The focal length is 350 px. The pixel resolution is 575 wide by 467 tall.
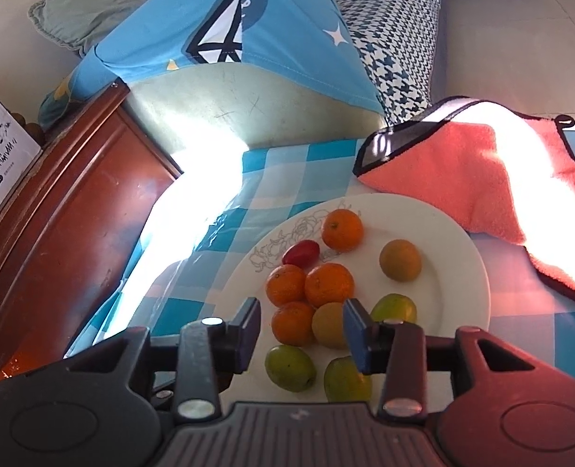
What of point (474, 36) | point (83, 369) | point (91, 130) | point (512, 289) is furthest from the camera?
point (474, 36)

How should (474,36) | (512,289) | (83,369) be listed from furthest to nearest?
(474,36) → (512,289) → (83,369)

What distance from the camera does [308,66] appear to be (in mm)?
308

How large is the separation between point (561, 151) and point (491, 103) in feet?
0.23

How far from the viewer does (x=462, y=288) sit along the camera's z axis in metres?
0.19

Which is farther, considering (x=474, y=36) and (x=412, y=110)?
(x=474, y=36)

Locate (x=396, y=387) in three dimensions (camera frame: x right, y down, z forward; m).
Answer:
(0.022, 0.032, 0.065)

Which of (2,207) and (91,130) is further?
(91,130)

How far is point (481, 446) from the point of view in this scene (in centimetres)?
4.3

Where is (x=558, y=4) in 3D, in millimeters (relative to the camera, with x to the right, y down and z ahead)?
(1063, -894, 833)

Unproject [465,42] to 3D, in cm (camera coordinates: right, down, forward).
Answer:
(60.7, -65.3, 95.5)

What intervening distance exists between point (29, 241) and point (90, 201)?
9.9 cm

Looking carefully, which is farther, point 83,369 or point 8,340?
point 8,340

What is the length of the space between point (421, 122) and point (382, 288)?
0.535 feet

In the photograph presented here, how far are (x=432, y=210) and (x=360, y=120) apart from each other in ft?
0.52

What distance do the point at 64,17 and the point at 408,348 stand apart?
0.83 m

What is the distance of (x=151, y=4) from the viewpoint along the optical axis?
12.10 inches

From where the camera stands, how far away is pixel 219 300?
28.4 centimetres

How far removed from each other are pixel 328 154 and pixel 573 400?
33.7cm

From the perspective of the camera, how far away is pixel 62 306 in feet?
1.17

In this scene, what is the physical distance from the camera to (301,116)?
367mm

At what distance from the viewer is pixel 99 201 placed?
0.41m

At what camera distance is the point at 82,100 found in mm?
464
